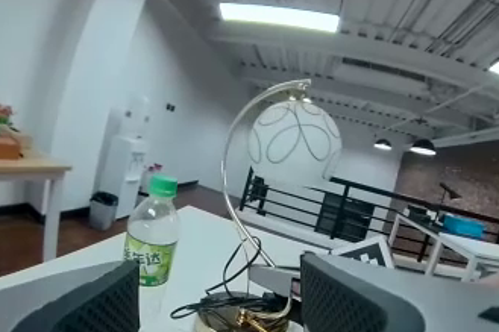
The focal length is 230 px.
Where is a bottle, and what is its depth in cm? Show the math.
Pixel: (147, 235)
Edges: (126, 230), (178, 230)
Size in pixels = 178 - 126 = 52 px
Actual size ≈ 5.7 cm
Depth = focal length · actual size / size in pixels = 230 · 5.7 / 52 = 25.2 cm
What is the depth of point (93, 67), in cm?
180.4
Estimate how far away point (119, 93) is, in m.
2.550
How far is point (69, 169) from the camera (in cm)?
102.3
